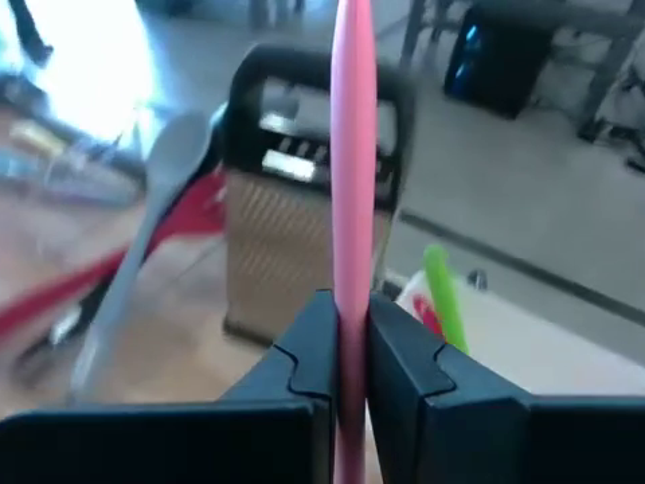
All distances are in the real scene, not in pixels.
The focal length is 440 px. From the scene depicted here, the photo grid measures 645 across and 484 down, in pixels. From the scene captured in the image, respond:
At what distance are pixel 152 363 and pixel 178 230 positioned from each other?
0.364 ft

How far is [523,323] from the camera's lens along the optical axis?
0.32m

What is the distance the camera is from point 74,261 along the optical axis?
0.42 m

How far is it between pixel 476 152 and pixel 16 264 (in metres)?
2.17

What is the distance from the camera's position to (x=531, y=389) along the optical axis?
33.5 centimetres

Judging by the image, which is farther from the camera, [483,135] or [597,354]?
[483,135]

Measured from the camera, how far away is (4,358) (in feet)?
1.12

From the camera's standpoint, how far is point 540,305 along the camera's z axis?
5.132 feet

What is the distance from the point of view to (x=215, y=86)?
2438 mm

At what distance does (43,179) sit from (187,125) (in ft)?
0.72

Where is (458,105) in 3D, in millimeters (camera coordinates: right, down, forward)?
(797, -800, 2563)

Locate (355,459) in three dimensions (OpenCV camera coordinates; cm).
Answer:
(0.7, 4.6, 9.3)

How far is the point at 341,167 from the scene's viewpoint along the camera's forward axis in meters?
0.10

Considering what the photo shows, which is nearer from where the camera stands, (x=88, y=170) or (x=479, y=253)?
(x=88, y=170)

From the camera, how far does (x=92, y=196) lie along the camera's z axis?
48.1cm

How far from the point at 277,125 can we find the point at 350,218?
0.565 feet
